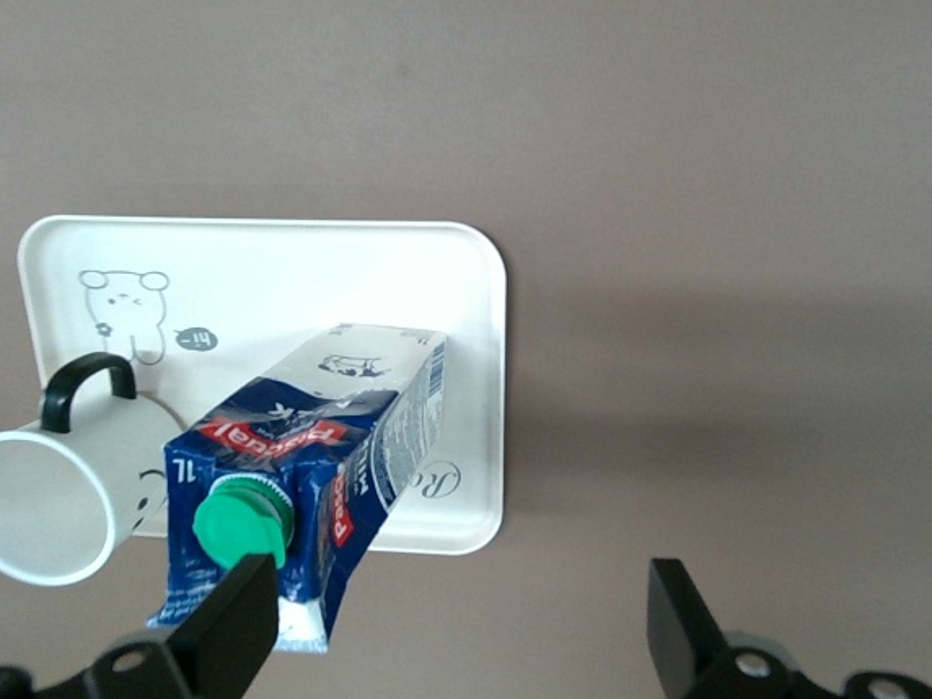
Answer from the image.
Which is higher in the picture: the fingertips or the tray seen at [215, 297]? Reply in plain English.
The tray seen at [215, 297] is higher in the picture.
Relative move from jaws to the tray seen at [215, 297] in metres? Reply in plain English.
It's 0.175 metres to the left, 0.062 metres up and 0.248 metres forward.
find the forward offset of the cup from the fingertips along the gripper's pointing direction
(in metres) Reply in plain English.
Approximately 0.245 metres.
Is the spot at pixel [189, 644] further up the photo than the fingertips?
No.
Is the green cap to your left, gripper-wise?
yes
